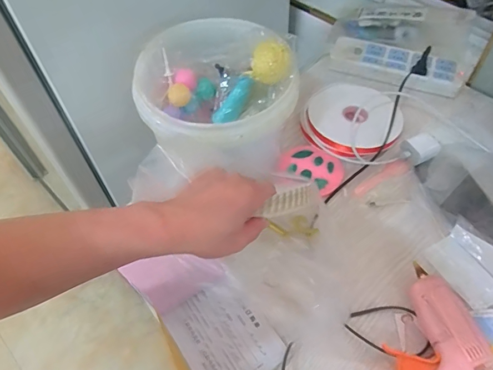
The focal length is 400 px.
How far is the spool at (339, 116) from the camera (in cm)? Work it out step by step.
Endpoints: (306, 120), (403, 120)
Real span ~ 15.7 cm
Apparent span = 403 - 306 = 97 px
Distance from the camera = focal length * real span / apparent span = 400 * 15.7 / 97 = 64.7 cm
